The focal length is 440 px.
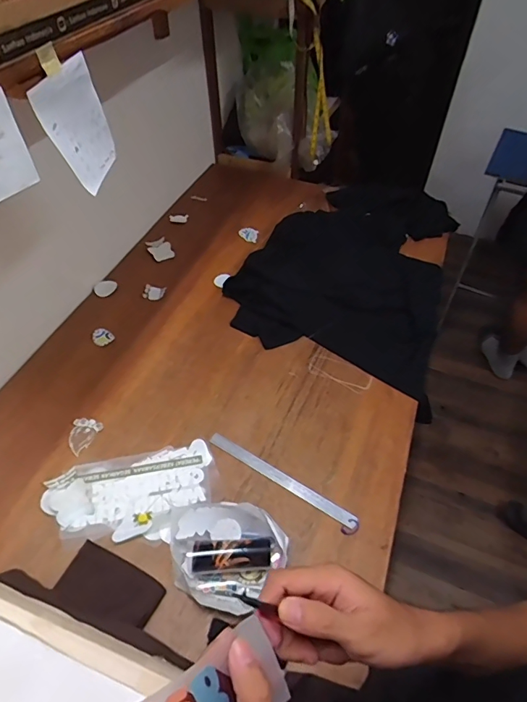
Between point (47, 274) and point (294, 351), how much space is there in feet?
2.090

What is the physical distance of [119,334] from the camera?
44.13 inches

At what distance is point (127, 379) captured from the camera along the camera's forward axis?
1.036 metres

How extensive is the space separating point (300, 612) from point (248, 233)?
1258 millimetres

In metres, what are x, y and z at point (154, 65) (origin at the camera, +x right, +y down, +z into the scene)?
(-0.315, -0.827, 1.273)

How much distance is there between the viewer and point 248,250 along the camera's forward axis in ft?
4.449

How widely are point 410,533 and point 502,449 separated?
603mm

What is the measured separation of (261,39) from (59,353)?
1.478 metres

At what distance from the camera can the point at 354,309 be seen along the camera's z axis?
1.216 metres

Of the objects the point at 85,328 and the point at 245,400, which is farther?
the point at 85,328

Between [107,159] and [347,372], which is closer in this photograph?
[107,159]

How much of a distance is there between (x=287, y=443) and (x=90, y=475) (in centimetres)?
40.2

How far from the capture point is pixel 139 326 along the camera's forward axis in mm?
1142

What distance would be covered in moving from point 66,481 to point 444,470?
1511 mm

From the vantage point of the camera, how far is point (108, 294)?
1.224m

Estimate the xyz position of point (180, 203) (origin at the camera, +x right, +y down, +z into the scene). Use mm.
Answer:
(-287, -510, 1524)

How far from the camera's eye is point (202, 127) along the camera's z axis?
5.095ft

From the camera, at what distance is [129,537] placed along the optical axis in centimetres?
80.8

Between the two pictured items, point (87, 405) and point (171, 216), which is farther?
point (171, 216)

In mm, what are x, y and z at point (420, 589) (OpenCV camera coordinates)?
(537, 814, 1500)

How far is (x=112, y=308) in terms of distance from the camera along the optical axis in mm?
1181

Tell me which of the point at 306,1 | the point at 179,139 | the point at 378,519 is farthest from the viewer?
the point at 179,139

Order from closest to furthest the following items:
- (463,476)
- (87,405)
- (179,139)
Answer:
(87,405)
(179,139)
(463,476)
